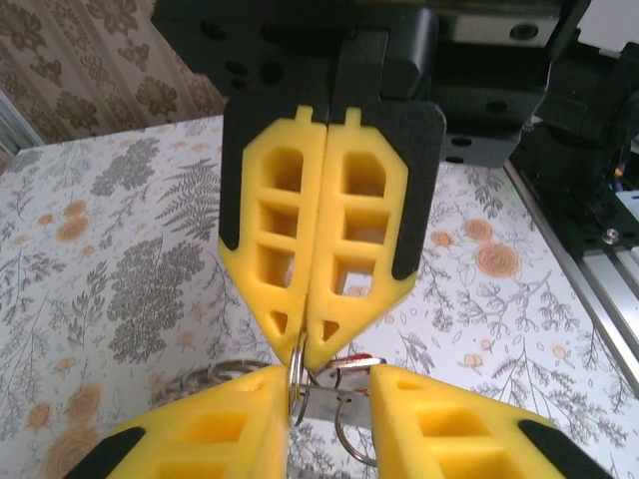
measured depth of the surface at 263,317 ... 10.1 centimeters
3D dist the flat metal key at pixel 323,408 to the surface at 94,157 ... 61.7 centimeters
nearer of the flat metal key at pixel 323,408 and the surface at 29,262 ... the flat metal key at pixel 323,408
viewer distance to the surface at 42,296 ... 42.1 centimeters
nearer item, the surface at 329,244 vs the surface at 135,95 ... the surface at 329,244
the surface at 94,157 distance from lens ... 59.0 centimeters
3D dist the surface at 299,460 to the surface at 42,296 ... 33.6 centimeters
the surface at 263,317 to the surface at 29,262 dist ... 49.1 centimeters
